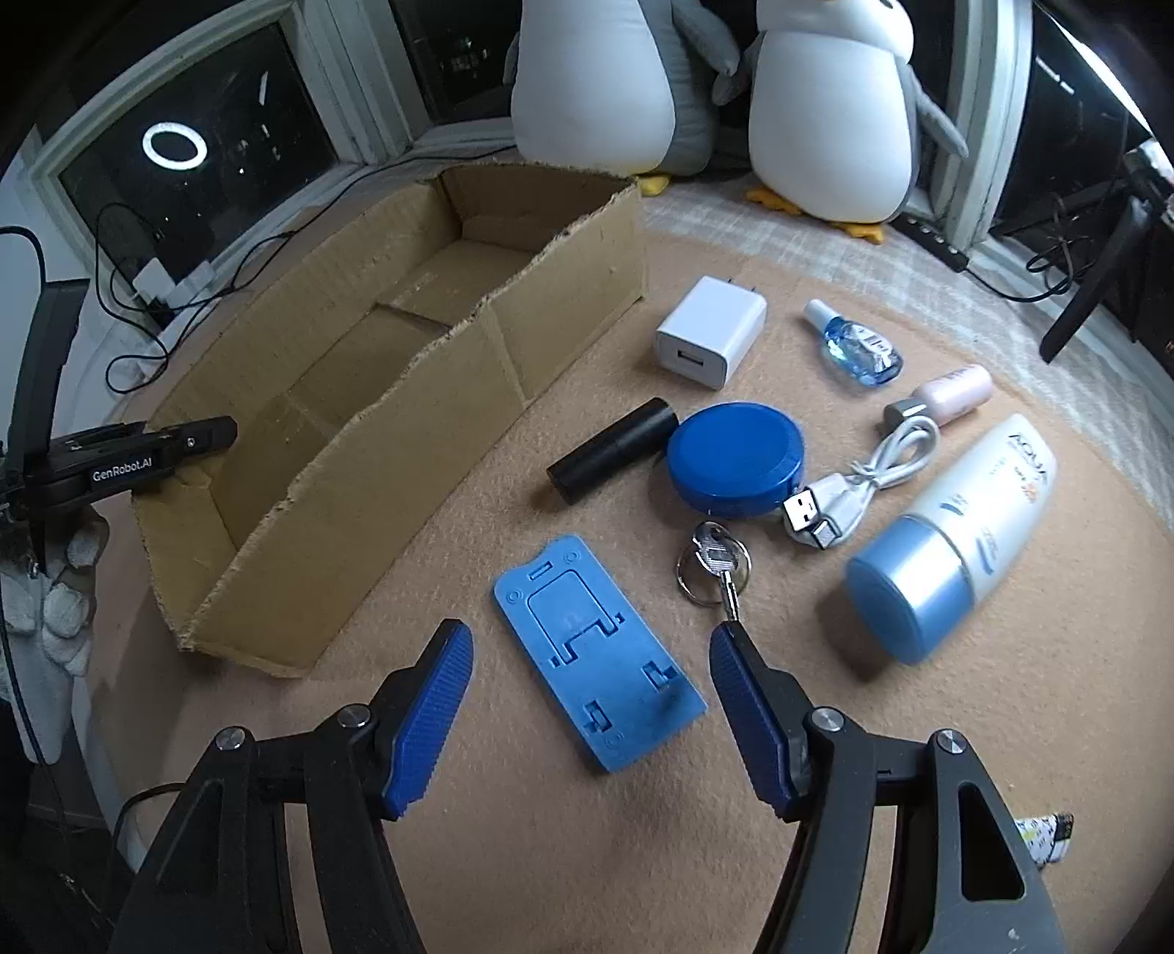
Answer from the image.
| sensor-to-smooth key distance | 5.7 in |
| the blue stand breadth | 1.5 in |
